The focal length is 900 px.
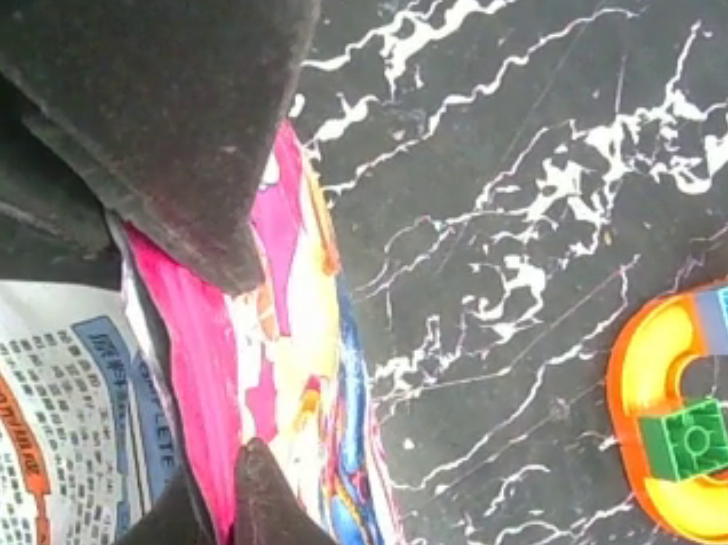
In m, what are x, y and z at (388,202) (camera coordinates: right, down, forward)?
(0.010, -0.033, 0.436)

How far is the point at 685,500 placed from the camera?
18.17 inches

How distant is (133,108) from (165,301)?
4.3cm

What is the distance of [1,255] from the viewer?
3.27 inches

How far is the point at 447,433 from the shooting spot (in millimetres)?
434

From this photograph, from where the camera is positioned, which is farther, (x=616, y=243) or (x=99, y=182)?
(x=616, y=243)

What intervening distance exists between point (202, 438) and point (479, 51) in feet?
1.26

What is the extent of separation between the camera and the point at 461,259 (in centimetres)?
44.6

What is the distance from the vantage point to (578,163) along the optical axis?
1.556 feet

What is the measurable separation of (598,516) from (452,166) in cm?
18.8

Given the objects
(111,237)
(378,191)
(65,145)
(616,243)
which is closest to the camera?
(65,145)

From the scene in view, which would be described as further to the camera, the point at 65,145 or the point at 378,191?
the point at 378,191

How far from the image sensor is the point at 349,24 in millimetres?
438

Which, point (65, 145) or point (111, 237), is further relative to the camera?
point (111, 237)

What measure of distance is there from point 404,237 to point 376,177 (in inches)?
1.22

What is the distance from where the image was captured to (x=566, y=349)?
1.512 feet

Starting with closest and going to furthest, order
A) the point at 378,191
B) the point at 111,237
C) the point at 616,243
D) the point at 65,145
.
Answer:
the point at 65,145
the point at 111,237
the point at 378,191
the point at 616,243

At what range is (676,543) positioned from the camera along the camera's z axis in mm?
472

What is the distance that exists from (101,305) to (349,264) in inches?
10.15

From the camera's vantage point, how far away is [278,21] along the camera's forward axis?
0.06m

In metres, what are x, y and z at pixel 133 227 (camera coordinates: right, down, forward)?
(-0.024, -0.005, 0.092)

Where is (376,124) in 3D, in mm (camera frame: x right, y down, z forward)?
(5, -70, 438)
